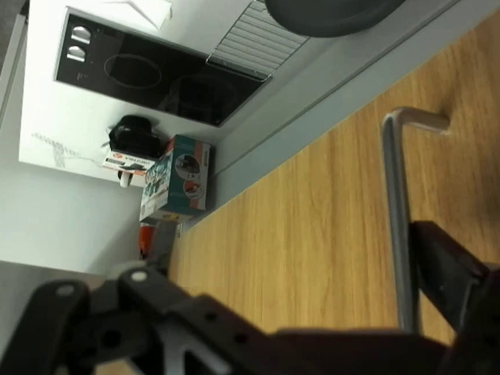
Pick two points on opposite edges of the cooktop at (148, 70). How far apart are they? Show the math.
Actual size ≈ 50.6 cm
Opposite edges: (60, 44), (246, 100)
Apparent size = √((246 - 60)² + (100 - 44)²) = 194 px
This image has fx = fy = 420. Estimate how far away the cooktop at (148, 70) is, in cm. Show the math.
Depth = focal length · actual size / apparent size = 420 · 50.6 / 194 = 109.5 cm
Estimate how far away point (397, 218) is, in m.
0.159
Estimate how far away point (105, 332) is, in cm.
11.3
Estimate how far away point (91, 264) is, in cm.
172.9
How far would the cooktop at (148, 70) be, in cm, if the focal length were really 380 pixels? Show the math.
Depth = focal length · actual size / apparent size = 380 · 50.6 / 194 = 99.1 cm
